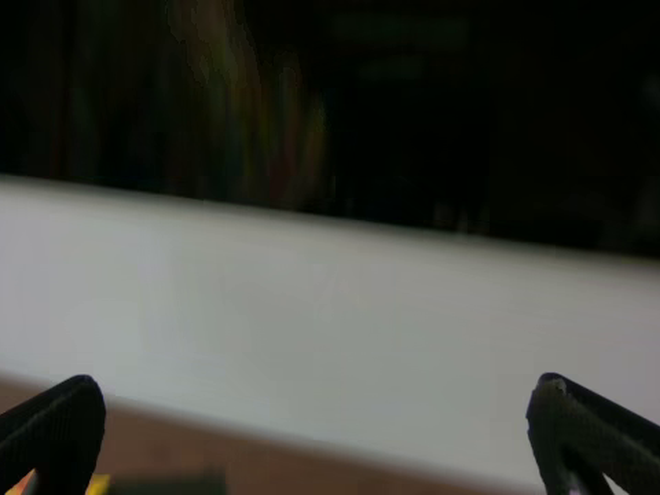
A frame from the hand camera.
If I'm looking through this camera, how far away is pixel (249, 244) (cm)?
72.8
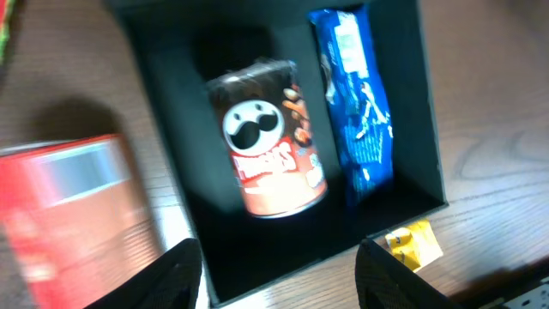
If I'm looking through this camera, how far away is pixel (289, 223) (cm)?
25.8
